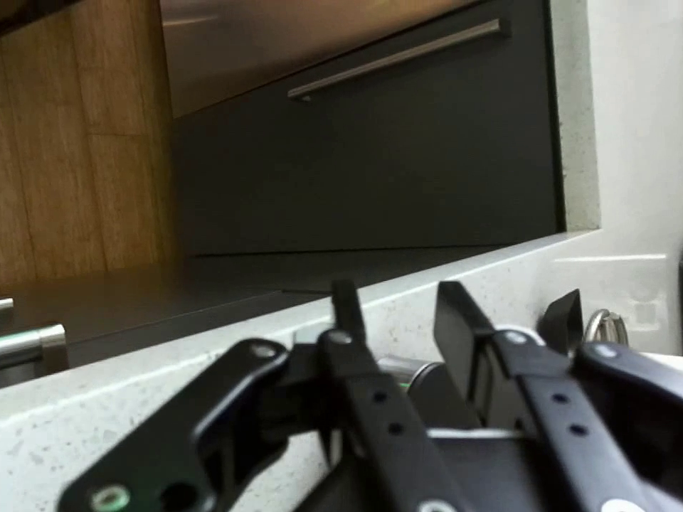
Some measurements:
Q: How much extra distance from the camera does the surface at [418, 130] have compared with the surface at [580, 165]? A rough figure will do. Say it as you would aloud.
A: twelve centimetres
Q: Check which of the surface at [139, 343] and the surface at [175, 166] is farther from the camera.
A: the surface at [175, 166]
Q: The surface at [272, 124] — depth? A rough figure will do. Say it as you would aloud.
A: eighty-six centimetres
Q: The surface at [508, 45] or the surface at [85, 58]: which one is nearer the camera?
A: the surface at [508, 45]
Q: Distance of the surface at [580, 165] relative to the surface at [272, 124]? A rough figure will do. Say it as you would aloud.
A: forty-eight centimetres
